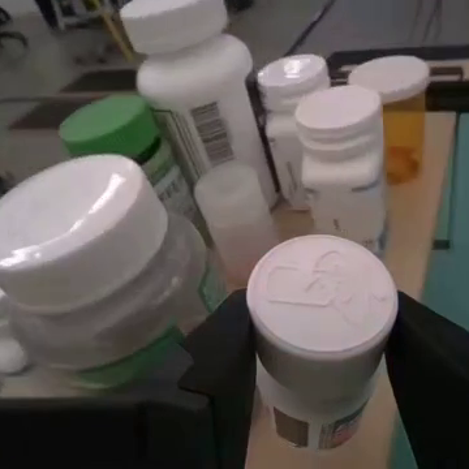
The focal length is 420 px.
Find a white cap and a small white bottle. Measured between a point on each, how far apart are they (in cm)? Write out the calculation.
White cap: pixel (68, 235), depth ≈ 10.3 cm
Small white bottle: pixel (295, 76), depth ≈ 23.2 cm
Offset in the image plane ≈ 10.7 cm
Depth offset = 23.2 - 10.3 = 12.9 cm
Distance = √(offset in the image plane² + depth offset²) = √(10.7² + 12.9²) = 16.8 cm
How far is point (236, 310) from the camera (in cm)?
9.2
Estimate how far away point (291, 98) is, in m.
0.233
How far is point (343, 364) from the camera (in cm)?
8.2
